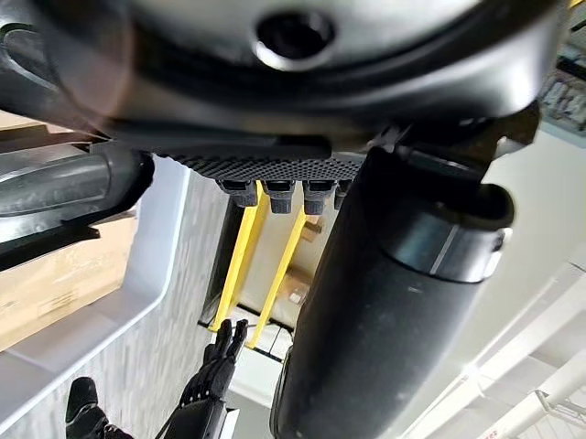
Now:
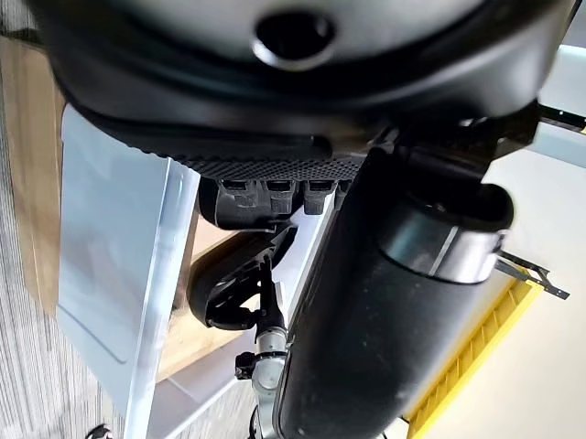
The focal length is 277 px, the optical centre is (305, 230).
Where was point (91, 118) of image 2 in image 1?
on the gripper
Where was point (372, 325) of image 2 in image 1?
on the gripper
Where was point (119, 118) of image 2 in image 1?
on the gripper
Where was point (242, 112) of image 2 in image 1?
on the gripper
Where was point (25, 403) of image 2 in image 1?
out of view
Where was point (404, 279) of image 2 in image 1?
on the gripper
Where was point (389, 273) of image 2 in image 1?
on the gripper
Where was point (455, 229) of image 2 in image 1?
on the gripper
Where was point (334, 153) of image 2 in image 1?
on the gripper
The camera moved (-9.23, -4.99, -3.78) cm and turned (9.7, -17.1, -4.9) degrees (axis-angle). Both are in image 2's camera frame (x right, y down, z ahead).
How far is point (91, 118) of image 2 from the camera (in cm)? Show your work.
Same point in image 1: it moves with the camera, so can't triangulate
Depth by eye ~ 6.7 cm
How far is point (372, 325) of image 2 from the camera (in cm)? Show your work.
Same point in image 1: it moves with the camera, so can't triangulate
Depth by eye ~ 7.0 cm
